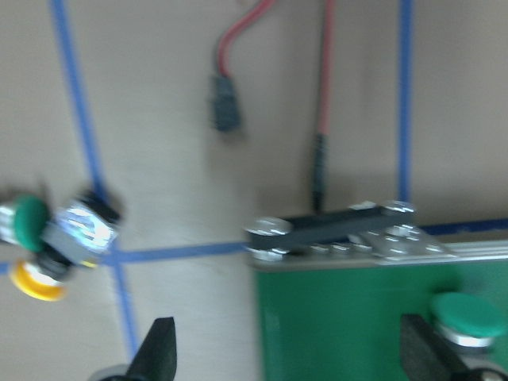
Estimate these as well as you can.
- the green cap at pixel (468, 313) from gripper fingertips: 0.15 meters
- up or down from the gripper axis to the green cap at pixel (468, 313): down
